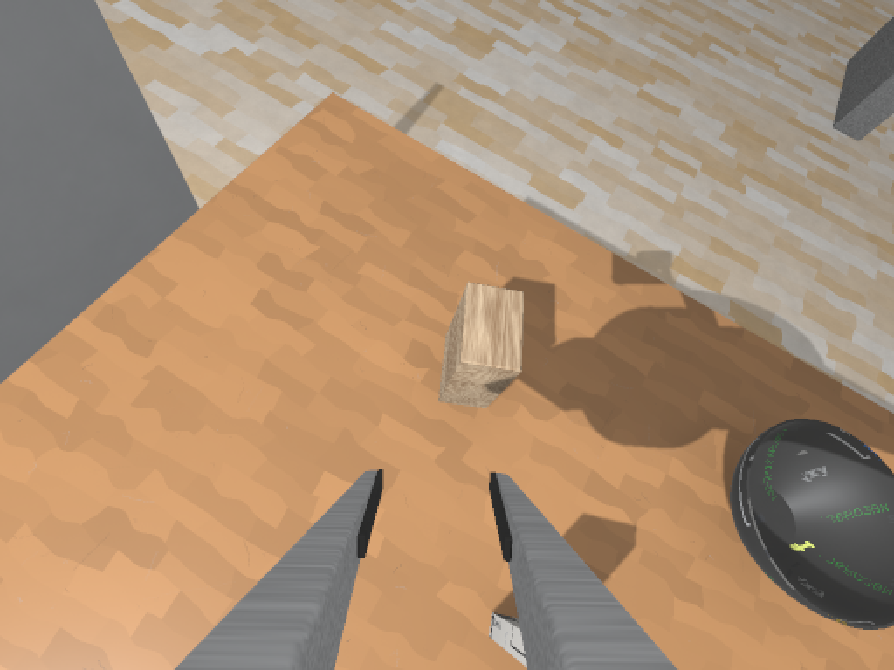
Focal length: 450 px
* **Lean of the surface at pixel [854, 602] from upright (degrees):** 28
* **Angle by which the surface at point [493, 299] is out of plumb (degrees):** 90
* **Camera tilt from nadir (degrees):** 26
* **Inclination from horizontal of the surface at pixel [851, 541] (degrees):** 52
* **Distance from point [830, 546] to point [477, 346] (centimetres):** 25.2
